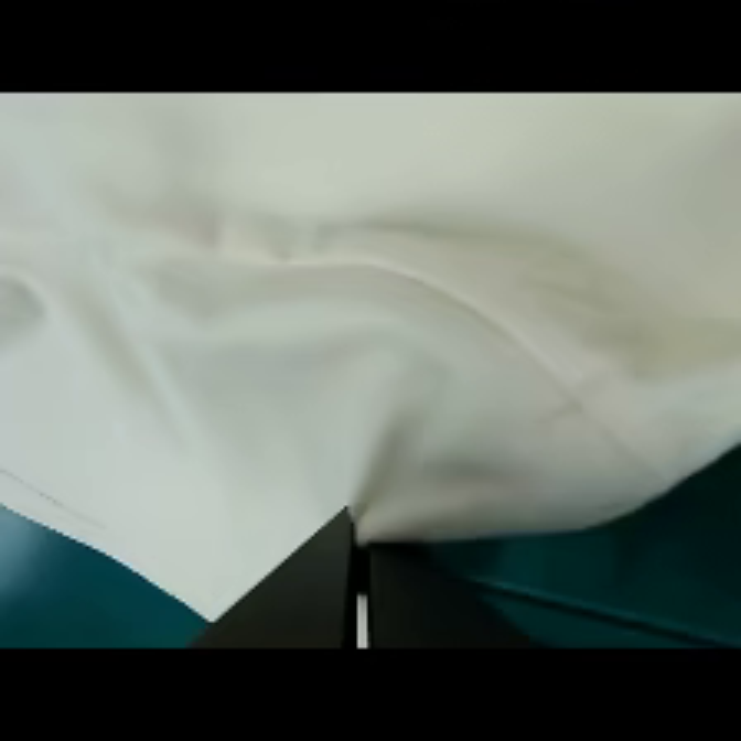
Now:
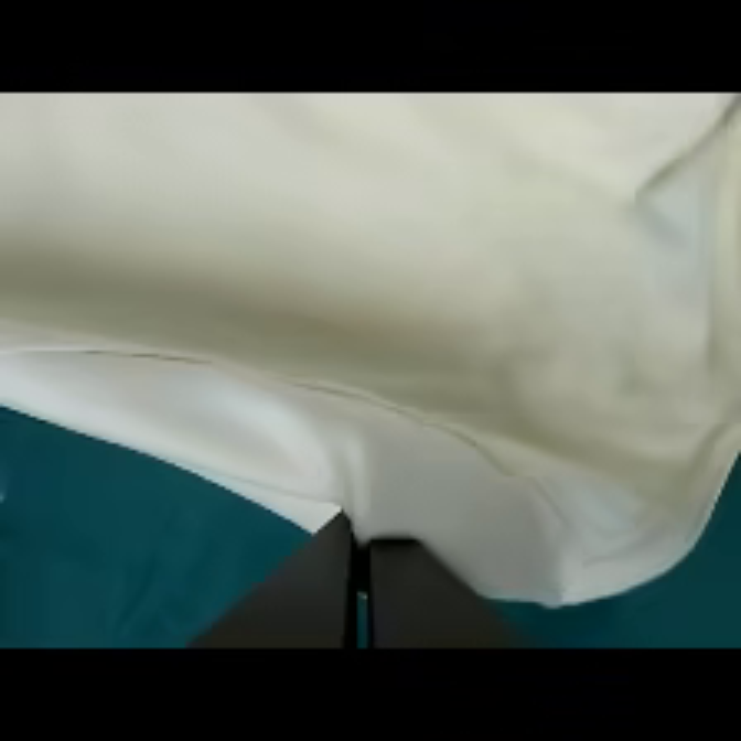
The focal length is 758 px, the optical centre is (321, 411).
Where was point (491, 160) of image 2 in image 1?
out of view
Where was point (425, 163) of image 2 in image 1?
out of view
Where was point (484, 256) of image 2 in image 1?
out of view
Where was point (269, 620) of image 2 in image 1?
on the gripper
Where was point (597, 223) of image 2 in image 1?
out of view
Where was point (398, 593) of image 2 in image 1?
on the gripper
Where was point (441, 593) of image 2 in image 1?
on the gripper
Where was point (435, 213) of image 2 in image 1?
out of view
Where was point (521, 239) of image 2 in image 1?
out of view
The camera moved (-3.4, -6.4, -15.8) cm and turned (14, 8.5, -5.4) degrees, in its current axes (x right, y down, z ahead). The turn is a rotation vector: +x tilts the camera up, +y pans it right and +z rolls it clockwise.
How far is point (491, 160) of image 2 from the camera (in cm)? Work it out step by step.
In image 1: out of view, so can't triangulate
Depth ~ 27.4 cm
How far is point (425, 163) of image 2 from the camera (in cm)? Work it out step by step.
In image 1: out of view, so can't triangulate
Depth ~ 27.5 cm
